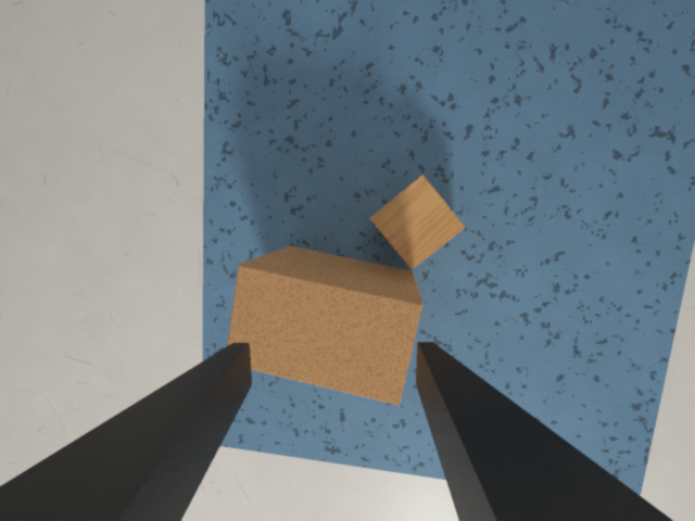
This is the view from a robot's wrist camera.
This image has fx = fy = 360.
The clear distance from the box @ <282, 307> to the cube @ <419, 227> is 0.7 cm.
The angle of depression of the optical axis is 79°.
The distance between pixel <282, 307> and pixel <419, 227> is 9.1 cm.
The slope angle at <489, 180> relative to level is 0°.
